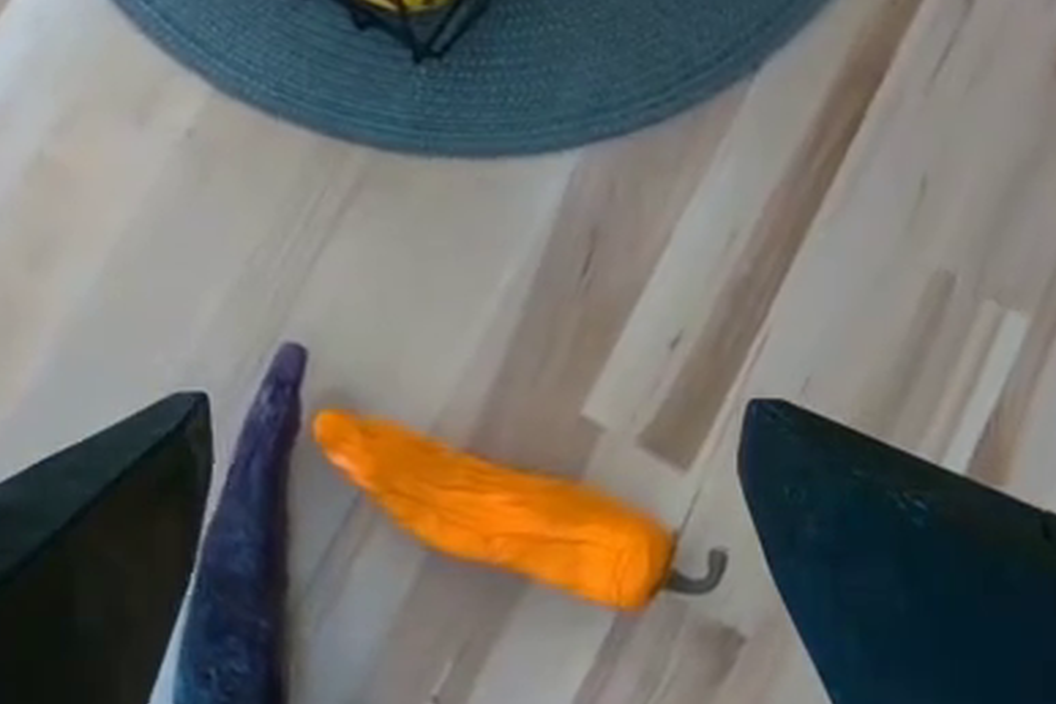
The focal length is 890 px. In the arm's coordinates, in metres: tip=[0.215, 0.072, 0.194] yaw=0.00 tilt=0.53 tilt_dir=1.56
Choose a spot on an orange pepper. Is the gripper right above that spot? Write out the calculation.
Orange pepper: pixel (489, 508)
Where the gripper would land: (444, 448)
Gap right in the image ≈ 0.015 m
Gap up in the image ≈ -0.020 m
Image right, in the arm's axes = (cos(yaw), sin(yaw)) = (cos(0.00), sin(0.00)) = (1.000, 0.000)
Image up, in the arm's axes = (-sin(yaw), cos(yaw)) = (0.000, 1.000)
Move = gap right × image right + gap up × image up = 0.015 × (1.000, 0.000) + (-0.020) × (0.000, 1.000) = (0.015, -0.020) m
New position = tip + move = (0.215, 0.072) + (0.015, -0.020) = (0.230, 0.052) m
Distance to move = √(0.015² + (-0.020)²) = 0.025 m
Lined up (within 0.02 m)? 0.025 ≥ 0.02, so no
